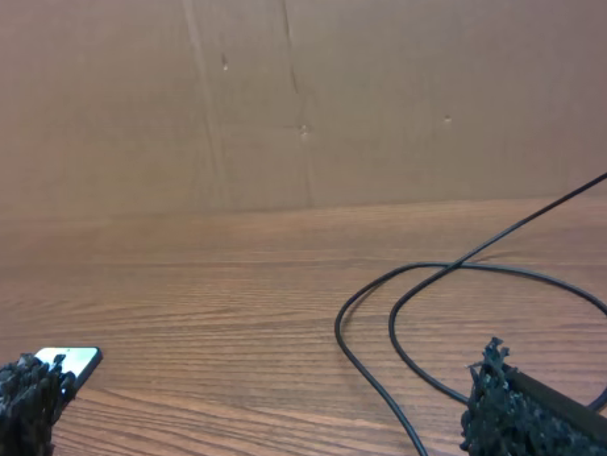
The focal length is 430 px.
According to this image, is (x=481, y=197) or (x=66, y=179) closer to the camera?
(x=481, y=197)

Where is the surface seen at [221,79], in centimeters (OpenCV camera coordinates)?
(-11.9, -21.5, 61.1)

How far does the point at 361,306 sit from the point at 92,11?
22.75 inches

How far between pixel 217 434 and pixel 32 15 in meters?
0.689

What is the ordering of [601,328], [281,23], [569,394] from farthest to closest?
[281,23] → [601,328] → [569,394]

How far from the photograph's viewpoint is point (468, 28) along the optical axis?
51.9 cm

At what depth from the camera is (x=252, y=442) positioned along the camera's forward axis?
30.3 cm

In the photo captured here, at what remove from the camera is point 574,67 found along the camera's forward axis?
514 millimetres

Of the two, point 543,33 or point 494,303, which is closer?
point 494,303

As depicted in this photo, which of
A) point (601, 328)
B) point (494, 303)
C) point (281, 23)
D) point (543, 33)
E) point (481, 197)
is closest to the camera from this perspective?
point (601, 328)

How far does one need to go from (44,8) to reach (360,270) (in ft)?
2.042

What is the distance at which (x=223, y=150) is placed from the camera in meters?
0.659

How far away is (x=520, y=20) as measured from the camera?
1.657 ft

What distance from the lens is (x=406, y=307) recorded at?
41.4 cm

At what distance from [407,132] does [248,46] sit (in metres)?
0.248

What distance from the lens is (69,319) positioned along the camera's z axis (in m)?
0.475

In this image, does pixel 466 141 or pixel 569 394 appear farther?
pixel 466 141

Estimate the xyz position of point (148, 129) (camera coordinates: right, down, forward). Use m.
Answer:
(-0.252, -0.159, 0.673)

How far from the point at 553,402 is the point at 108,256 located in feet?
2.090

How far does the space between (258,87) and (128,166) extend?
0.911ft

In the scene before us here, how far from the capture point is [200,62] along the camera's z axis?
23.88 inches

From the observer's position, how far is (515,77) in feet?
1.742

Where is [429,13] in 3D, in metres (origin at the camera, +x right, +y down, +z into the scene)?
(0.151, -0.257, 0.521)
